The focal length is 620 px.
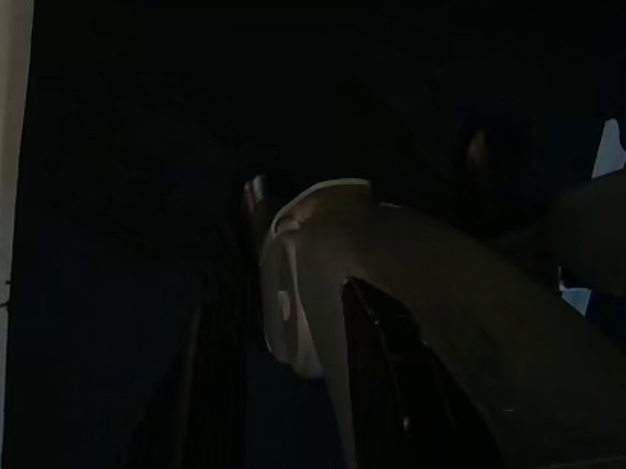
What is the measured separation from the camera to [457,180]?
667 mm

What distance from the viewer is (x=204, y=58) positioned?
58.8cm

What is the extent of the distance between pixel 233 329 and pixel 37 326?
56.5cm

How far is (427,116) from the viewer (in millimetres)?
648

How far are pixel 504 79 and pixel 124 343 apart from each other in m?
0.478

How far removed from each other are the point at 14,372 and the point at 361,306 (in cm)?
59.6

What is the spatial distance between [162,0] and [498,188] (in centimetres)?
39.3

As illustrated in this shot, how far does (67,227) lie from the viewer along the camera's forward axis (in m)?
0.584

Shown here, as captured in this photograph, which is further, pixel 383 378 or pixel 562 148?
pixel 562 148

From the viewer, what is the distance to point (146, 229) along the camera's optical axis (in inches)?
23.69

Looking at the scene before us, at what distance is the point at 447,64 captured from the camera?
64.3 cm

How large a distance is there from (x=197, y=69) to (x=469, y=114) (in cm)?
28.5

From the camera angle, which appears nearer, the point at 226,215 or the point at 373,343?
the point at 373,343

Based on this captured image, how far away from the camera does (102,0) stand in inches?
22.00

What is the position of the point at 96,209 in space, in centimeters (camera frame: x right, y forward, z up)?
(-21.1, 58.7, 2.5)

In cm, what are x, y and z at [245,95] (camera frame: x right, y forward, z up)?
(-6.7, 60.2, 13.7)

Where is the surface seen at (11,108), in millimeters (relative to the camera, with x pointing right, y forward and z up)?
(-283, 556, 118)

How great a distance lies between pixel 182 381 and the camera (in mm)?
84

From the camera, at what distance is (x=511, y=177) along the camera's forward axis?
677mm

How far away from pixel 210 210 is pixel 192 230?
27mm

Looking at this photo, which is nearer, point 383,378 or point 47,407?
point 383,378
